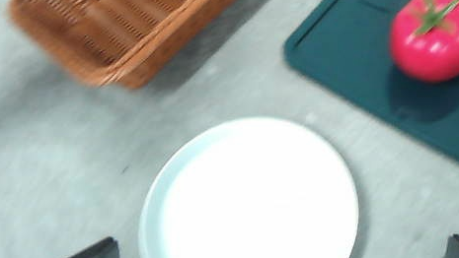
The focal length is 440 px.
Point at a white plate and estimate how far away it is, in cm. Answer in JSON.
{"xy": [249, 219], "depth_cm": 39.1}
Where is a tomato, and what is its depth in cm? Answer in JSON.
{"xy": [439, 29], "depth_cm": 37.0}
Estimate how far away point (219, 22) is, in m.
0.506
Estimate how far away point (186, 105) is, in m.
0.462
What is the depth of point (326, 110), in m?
0.431
